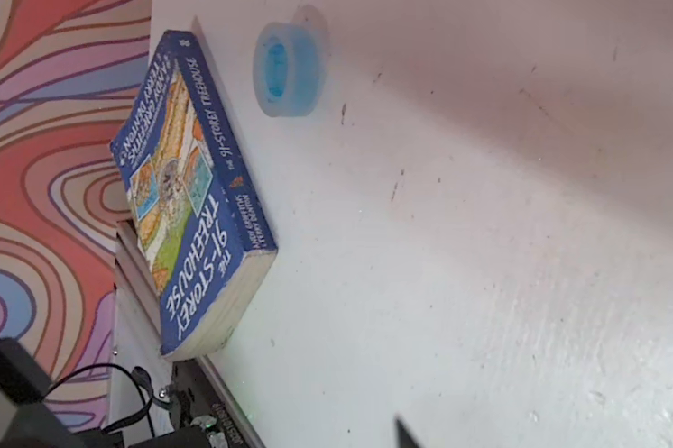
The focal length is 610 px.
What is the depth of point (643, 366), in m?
0.203
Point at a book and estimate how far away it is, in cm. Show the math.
Position in the image: (207, 244)
Edge pixels: (156, 48), (229, 335)
Span in pixels = sqrt((229 - 156)^2 + (335 - 48)^2) = 296 px
Actual span: about 21.4 cm
Depth = focal length * actual span / span in pixels = 610 * 21.4 / 296 = 44.1 cm
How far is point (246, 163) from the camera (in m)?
0.424
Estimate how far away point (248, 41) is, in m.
0.416
